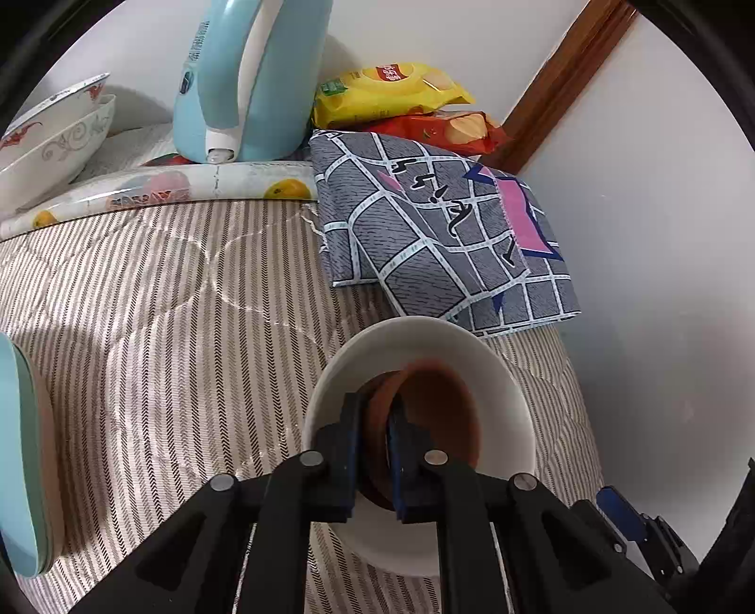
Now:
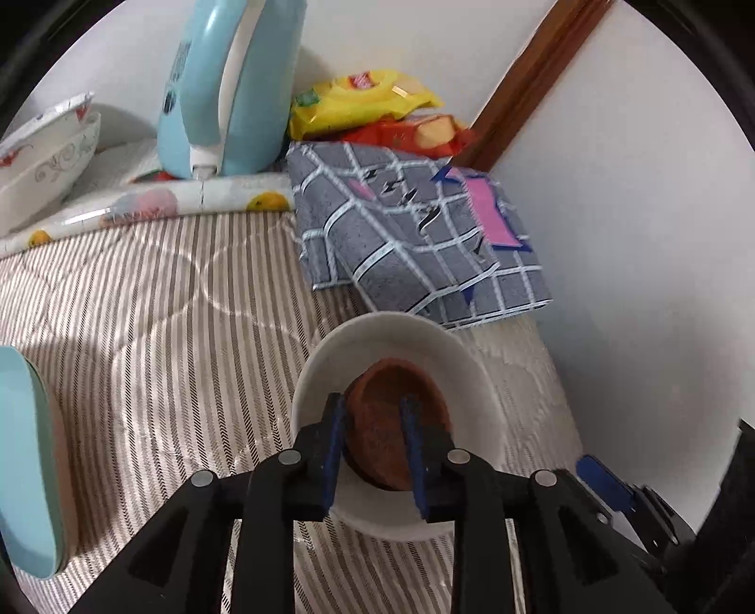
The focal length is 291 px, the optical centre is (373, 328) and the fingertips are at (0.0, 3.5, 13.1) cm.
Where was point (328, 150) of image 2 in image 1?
[354, 139]
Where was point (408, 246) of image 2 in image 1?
[440, 245]
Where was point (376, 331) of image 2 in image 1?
[405, 336]
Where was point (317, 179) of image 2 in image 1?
[343, 167]
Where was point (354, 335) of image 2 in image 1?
[380, 341]
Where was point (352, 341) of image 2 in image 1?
[377, 347]
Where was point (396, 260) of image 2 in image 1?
[428, 259]
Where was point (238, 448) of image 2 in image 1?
[240, 459]
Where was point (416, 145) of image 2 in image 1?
[447, 140]
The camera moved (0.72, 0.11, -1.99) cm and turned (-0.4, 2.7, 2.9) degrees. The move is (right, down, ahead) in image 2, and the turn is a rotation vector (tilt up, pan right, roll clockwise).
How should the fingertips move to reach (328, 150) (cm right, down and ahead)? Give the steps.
Match in image 1: (354, 139)
Lens distortion: too large to triangulate
Depth by eye: about 21.2 cm
Right of the camera: about -3.8 cm
Down from the camera: about -15.1 cm
From the fingertips = (right, down, depth) - fingertips = (-3.8, -15.1, 21.2) - (0.0, 3.5, 13.1) = (-3.8, -18.6, 8.1) cm
Between the fingers? no
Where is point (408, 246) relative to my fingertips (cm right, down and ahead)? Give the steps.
Match in image 1: (440, 245)
Lens distortion: too large to triangulate
Depth by eye: about 20.2 cm
Right of the camera = (x - centre x) * depth / focal length = (408 - 373) * 20.2 / 291 = 2.4 cm
Down from the camera = (y - centre y) * depth / focal length = (246 - 328) * 20.2 / 291 = -5.7 cm
From the fingertips = (right, down, depth) - fingertips = (2.4, -5.7, 20.2) - (0.0, 3.5, 13.1) = (2.4, -9.2, 7.1) cm
Between the fingers? no
